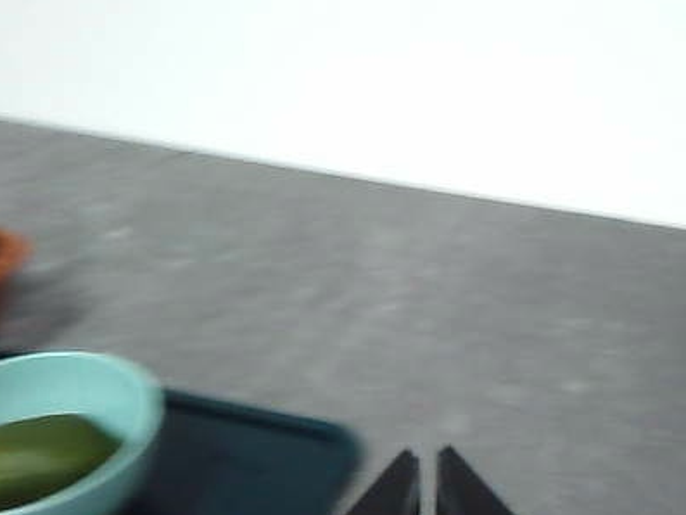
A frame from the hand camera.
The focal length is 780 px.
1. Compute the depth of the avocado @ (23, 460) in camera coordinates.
36.8 centimetres from the camera.
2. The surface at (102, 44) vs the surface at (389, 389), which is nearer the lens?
It's the surface at (389, 389).
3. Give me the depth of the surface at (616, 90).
Close to 67.0 centimetres.
